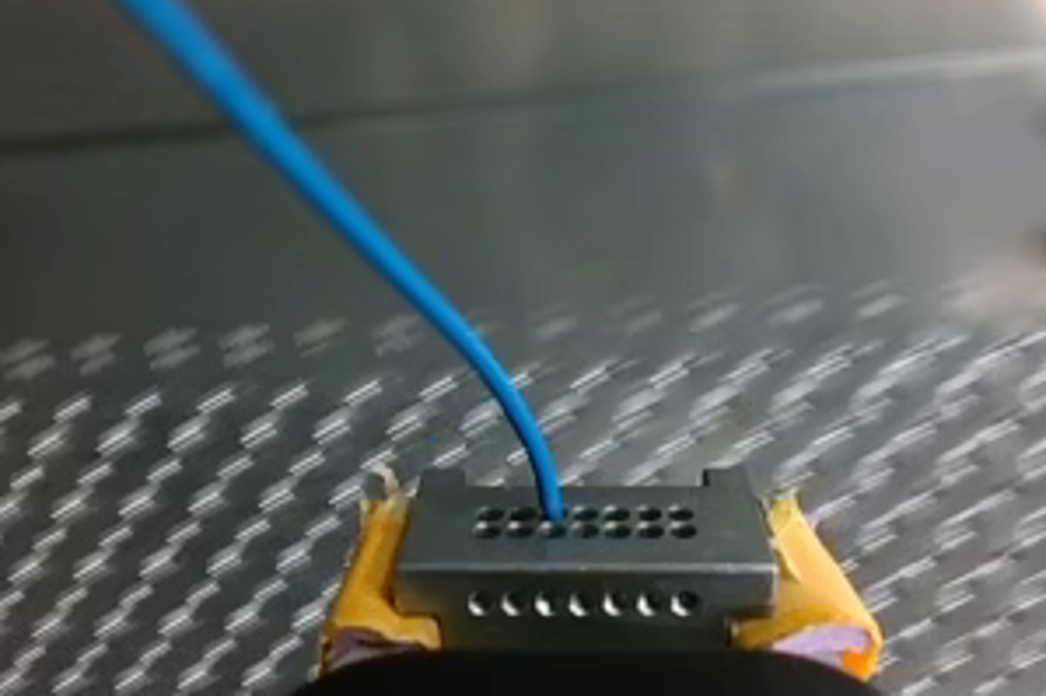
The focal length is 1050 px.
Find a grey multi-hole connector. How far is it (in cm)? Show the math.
Position in the image: (631, 575)
Edge pixels: (400, 557), (774, 557)
Span in the image = 774 - 400 = 374 px
Actual span ≈ 4.4 cm
Distance = focal length · actual span / span in the image = 1050 · 4.4 / 374 = 12.4 cm
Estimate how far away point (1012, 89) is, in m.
0.233
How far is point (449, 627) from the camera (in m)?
0.125
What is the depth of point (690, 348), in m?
0.263
